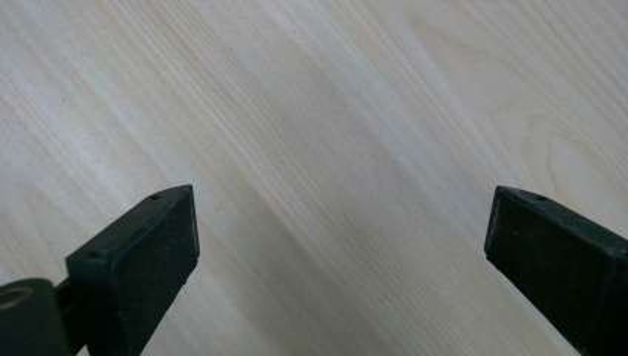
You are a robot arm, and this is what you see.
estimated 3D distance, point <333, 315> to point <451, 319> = 5.2 cm
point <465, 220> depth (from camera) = 14.6 cm
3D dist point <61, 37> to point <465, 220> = 19.0 cm
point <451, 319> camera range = 14.0 cm
